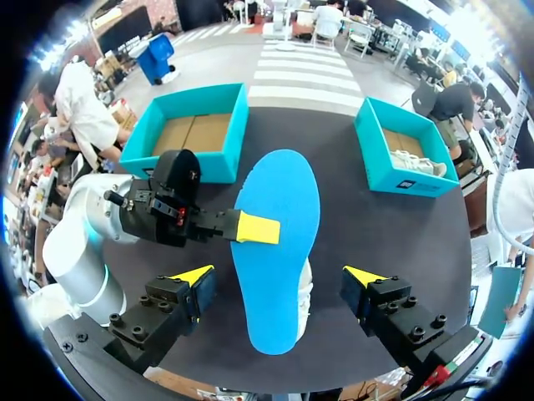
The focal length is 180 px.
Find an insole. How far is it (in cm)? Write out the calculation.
Pixel: (279, 191)
Endpoints: (231, 243), (306, 257)
Size in the image = √((306 − 231)² + (257 − 243)²) = 76 px
Actual size ≈ 7.5 cm
Distance from the camera = focal length × actual size ÷ size in the image = 180 × 7.5 ÷ 76 = 17.8 cm
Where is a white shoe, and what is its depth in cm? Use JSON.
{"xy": [306, 276], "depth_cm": 31.3}
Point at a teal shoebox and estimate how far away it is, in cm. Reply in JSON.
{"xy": [201, 120], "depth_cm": 56.1}
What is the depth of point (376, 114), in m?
0.523
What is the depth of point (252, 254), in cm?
16.4
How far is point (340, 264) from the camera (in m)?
0.428
